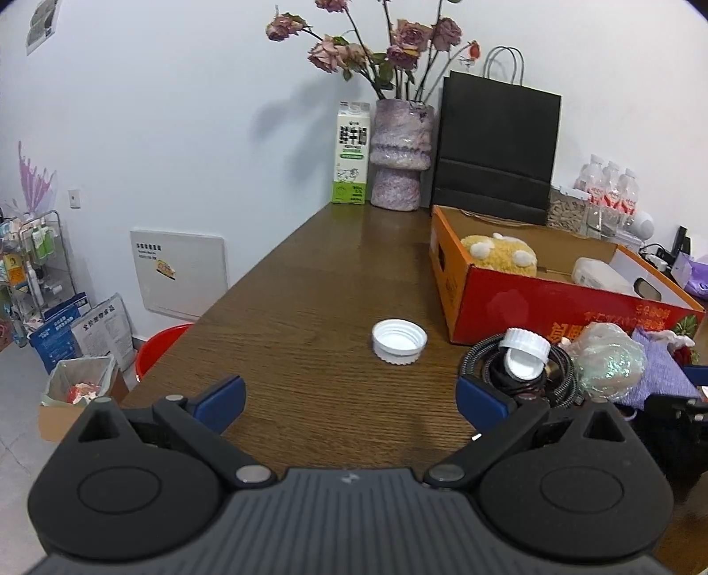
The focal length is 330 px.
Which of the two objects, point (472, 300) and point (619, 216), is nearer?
point (472, 300)

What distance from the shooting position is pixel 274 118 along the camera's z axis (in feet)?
2.47

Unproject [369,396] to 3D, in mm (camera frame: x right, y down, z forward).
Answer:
(11, 67, 216)

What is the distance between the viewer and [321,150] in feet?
2.54

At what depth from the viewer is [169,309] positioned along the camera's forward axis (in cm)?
111.0

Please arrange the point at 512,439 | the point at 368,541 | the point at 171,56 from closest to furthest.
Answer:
the point at 368,541
the point at 512,439
the point at 171,56

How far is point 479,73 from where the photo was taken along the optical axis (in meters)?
0.60

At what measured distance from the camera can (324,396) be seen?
212 millimetres

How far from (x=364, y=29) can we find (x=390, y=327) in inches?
29.70

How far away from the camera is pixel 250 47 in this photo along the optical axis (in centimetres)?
66.8

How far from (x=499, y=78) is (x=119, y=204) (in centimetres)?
126.4

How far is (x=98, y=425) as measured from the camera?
0.07 m

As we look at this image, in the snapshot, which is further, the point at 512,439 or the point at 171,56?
the point at 171,56

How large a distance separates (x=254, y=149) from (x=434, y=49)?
20.77 inches

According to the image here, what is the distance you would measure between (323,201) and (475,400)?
2.552 ft

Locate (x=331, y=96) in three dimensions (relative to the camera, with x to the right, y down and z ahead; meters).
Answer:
(-0.050, -0.489, 0.706)

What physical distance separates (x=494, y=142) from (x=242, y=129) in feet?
2.09

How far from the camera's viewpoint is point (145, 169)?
879mm

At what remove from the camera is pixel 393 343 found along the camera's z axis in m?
0.24

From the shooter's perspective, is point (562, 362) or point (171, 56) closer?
point (562, 362)

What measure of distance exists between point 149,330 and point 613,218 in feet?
5.41

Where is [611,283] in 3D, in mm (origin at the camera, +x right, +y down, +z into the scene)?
(350, -17, 346)

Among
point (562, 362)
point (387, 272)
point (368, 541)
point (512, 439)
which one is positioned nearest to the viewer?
point (368, 541)
